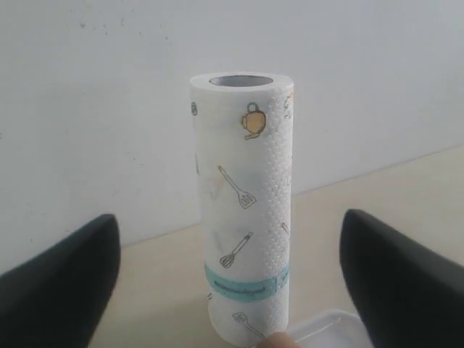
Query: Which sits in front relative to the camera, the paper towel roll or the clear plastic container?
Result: the paper towel roll
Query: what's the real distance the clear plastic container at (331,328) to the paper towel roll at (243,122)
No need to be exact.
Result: 23 cm
